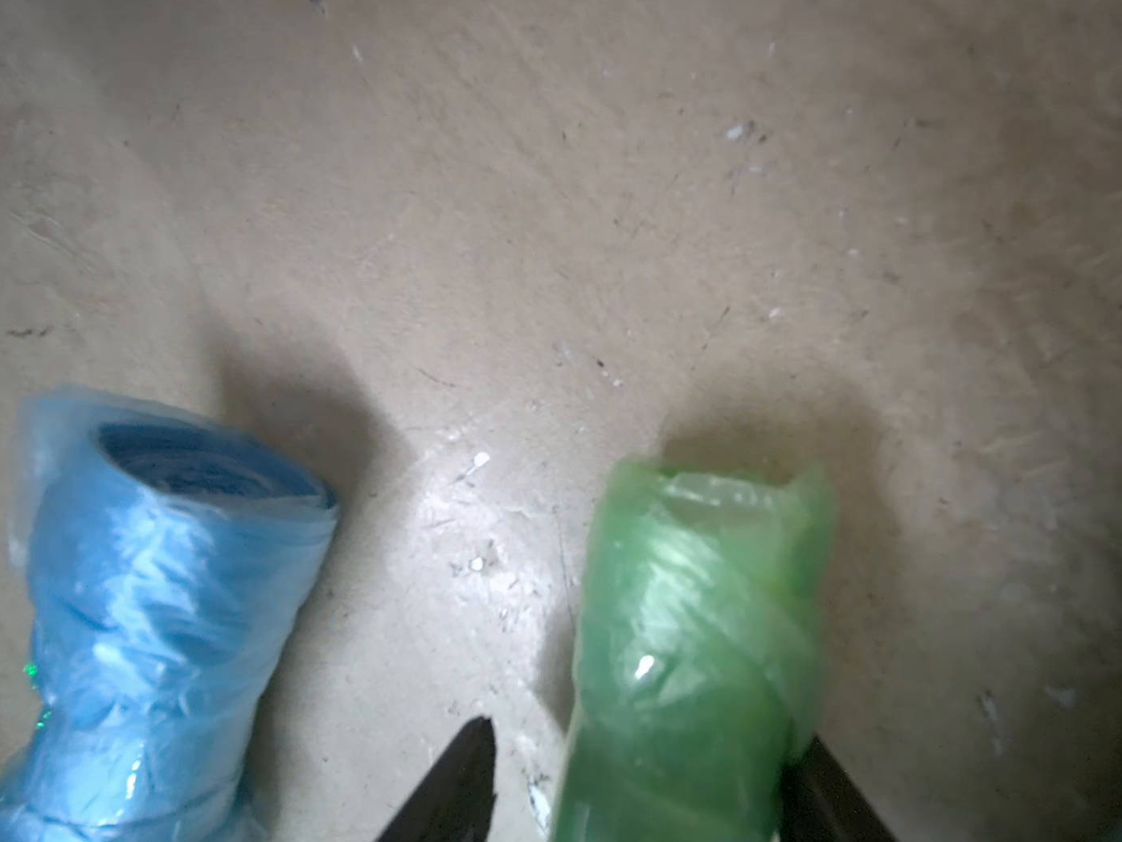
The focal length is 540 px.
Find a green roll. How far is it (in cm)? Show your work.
Location: (706, 556)
Endpoints: (576, 681), (814, 715)
Apparent size = √((814 - 576)² + (715 - 681)²) = 240 px
Physical size ≈ 3.4 cm
Depth = focal length · physical size / apparent size = 540 · 3.4 / 240 = 7.7 cm
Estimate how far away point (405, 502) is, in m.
0.115
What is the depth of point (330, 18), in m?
0.112
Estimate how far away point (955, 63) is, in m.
0.094
